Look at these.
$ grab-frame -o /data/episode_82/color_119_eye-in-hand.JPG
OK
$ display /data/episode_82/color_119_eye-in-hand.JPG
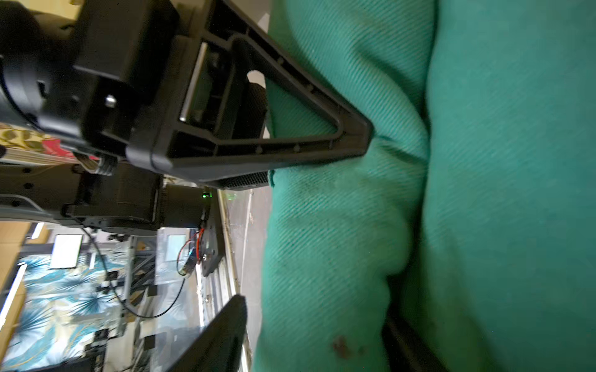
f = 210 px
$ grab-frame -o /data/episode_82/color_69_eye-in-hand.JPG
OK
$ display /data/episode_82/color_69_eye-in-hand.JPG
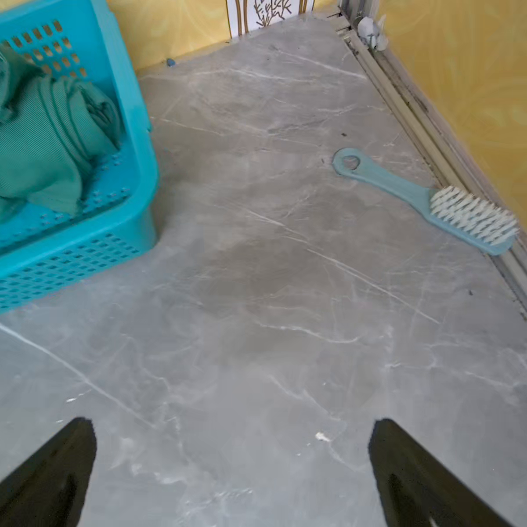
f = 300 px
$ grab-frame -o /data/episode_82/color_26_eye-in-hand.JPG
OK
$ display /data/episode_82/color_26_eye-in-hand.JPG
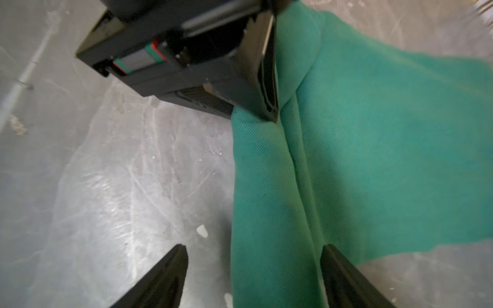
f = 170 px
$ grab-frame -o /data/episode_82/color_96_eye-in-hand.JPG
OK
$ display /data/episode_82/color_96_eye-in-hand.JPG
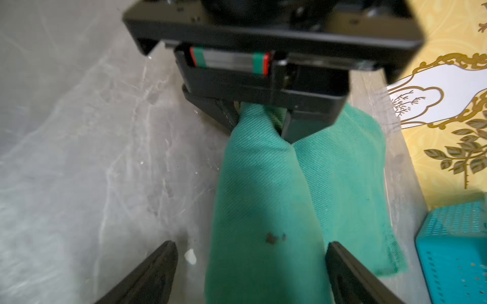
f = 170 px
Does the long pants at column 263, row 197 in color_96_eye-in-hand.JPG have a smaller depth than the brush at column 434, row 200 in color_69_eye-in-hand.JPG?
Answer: Yes
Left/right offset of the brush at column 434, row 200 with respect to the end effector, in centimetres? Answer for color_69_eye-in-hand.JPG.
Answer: Right by 19.0 cm
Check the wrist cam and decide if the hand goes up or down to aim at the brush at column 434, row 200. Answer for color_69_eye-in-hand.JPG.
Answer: Up
